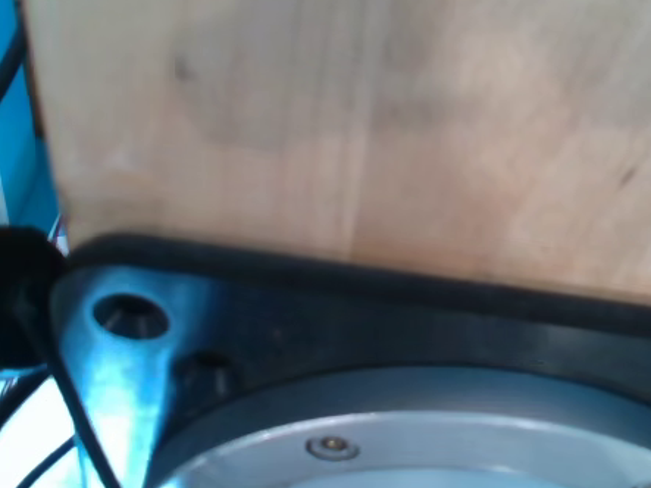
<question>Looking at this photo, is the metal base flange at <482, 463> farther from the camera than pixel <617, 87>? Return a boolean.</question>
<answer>true</answer>
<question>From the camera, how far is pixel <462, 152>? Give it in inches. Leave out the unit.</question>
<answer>4.6</answer>
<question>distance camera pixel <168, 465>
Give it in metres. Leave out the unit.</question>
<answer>0.153</answer>
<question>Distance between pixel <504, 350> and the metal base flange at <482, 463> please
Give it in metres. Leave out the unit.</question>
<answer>0.020</answer>
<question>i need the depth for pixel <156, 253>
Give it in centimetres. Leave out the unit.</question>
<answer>13.5</answer>
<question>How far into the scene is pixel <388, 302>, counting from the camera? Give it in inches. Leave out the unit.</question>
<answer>5.2</answer>
